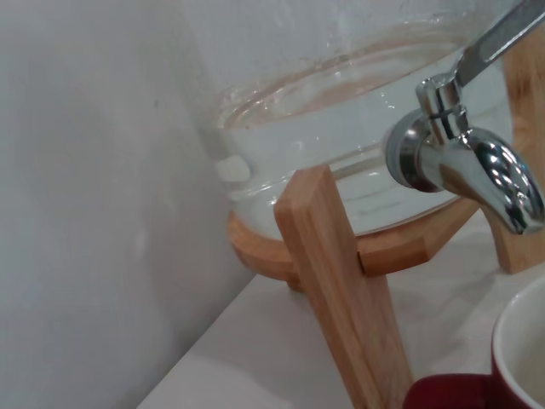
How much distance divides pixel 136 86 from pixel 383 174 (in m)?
0.206

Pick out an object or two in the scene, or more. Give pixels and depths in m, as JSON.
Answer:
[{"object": "faucet", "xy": [464, 162], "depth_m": 0.175}]

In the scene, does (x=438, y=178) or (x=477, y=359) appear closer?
(x=438, y=178)

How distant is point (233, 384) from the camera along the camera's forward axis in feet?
1.064

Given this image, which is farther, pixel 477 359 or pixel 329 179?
pixel 477 359

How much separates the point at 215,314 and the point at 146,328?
0.215 feet

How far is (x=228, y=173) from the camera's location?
9.66 inches

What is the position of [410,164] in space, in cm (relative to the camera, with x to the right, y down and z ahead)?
(5.4, -1.6, 19.6)

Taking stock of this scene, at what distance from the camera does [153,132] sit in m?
0.363

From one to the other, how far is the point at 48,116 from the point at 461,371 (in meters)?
0.267

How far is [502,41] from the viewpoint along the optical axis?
17.2 cm

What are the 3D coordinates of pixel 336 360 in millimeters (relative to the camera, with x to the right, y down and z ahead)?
(28, 61, 207)

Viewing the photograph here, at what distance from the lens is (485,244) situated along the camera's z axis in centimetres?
35.8

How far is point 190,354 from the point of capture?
36.8 centimetres

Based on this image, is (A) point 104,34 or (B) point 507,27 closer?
(B) point 507,27

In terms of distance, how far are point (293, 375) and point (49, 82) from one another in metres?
0.224

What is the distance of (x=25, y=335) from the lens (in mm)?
291

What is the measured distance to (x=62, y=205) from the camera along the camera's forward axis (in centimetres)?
30.9
